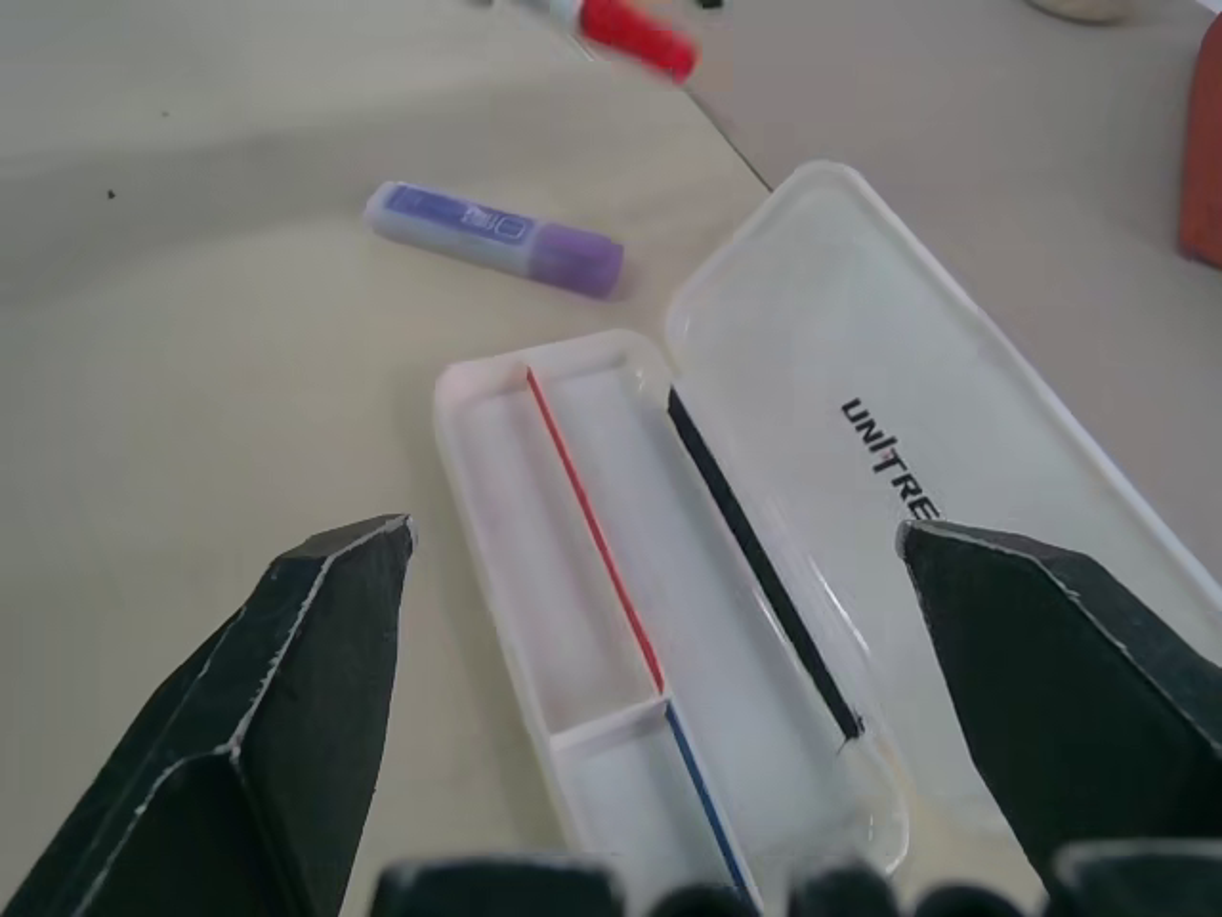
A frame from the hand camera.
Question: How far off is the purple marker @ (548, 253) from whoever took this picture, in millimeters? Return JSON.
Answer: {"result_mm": 310}

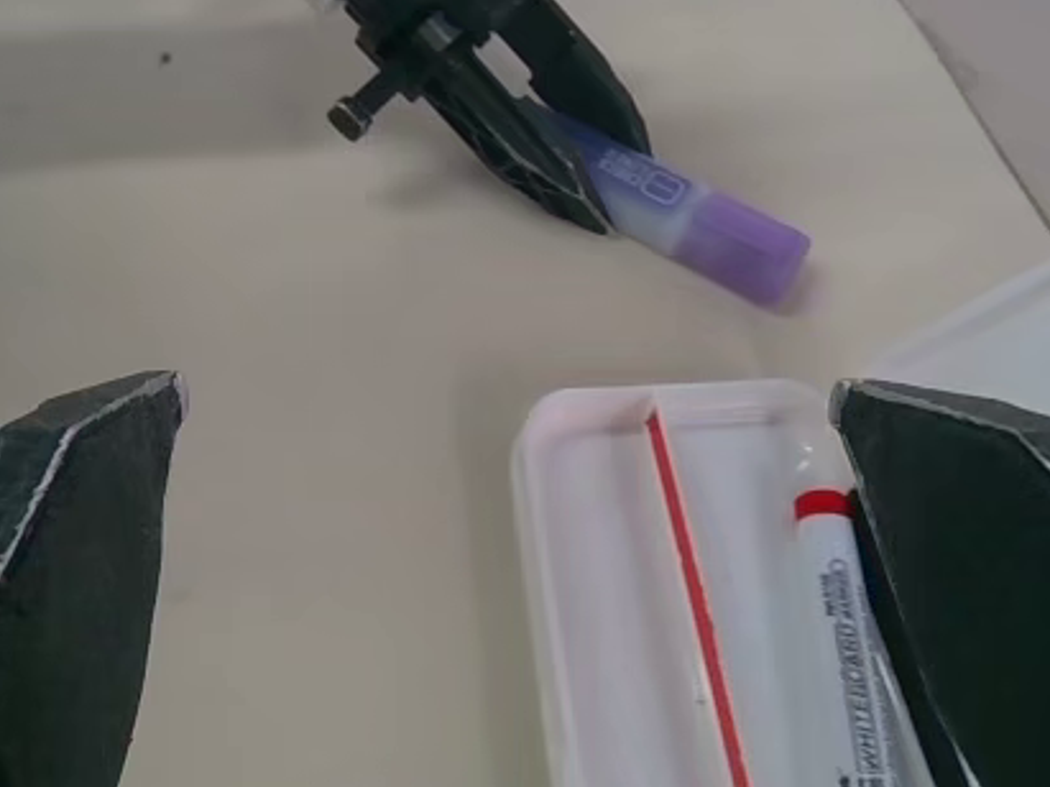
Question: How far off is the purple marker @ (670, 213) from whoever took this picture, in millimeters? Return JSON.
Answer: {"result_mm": 304}

